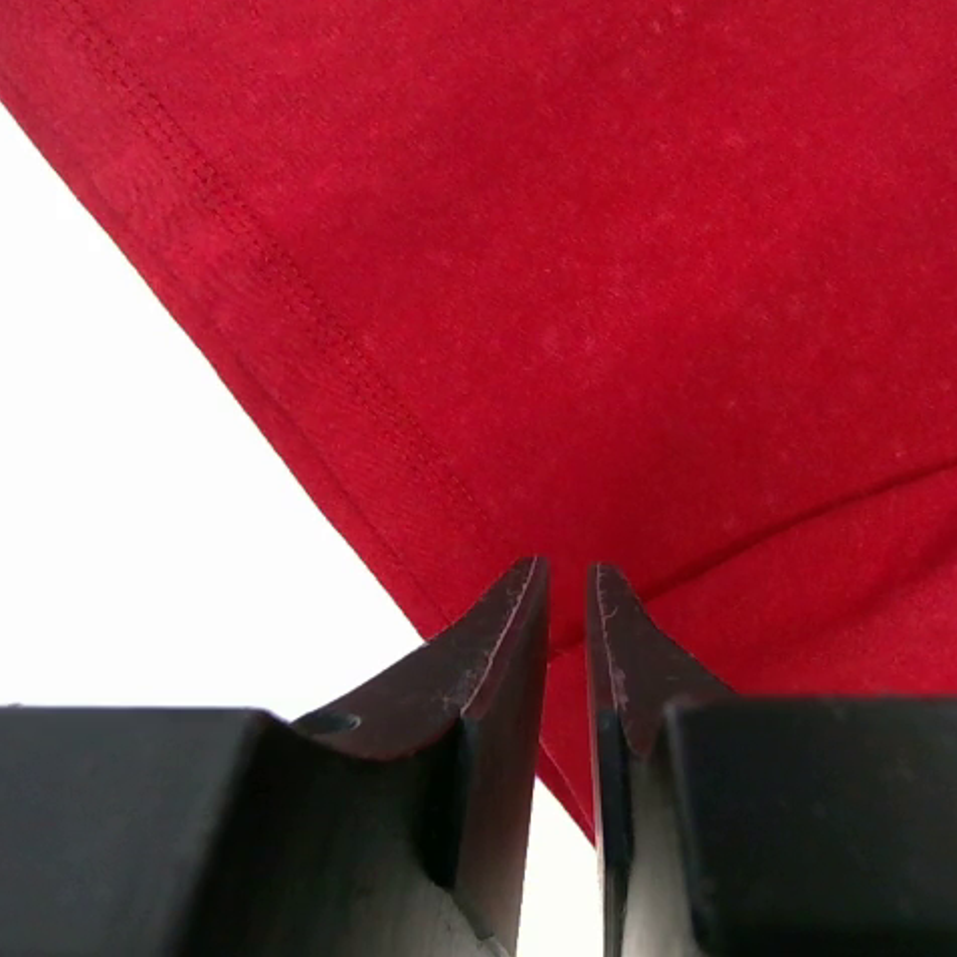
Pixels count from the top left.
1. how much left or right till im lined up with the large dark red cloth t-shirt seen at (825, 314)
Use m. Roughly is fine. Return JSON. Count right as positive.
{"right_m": 0.06}
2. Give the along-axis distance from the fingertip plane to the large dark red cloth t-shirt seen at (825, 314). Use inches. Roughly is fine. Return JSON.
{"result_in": 3}
